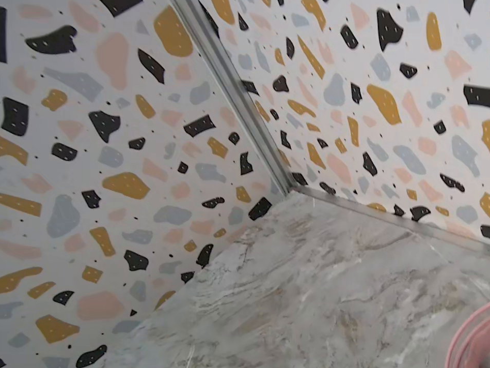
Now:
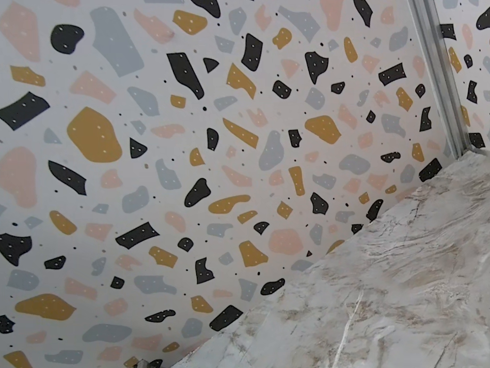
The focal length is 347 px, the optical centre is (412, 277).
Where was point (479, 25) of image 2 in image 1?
[276, 88]
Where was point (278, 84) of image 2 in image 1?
[58, 147]
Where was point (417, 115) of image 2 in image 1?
[235, 161]
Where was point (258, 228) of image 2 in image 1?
[59, 299]
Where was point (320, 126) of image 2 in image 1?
[122, 184]
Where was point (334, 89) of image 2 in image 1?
[133, 145]
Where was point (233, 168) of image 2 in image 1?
[11, 241]
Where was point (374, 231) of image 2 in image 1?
[203, 280]
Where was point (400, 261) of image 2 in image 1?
[230, 309]
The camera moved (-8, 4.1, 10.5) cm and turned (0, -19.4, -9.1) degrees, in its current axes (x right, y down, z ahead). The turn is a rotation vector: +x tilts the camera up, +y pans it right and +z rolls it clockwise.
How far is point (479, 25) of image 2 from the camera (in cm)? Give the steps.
Match in image 1: (276, 88)
Lens distortion: small, but non-square pixels can throw off triangulation
Depth ≈ 55.0 cm
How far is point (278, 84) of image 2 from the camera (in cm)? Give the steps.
Match in image 1: (58, 147)
Lens distortion: small, but non-square pixels can throw off triangulation
Depth ≈ 56.9 cm
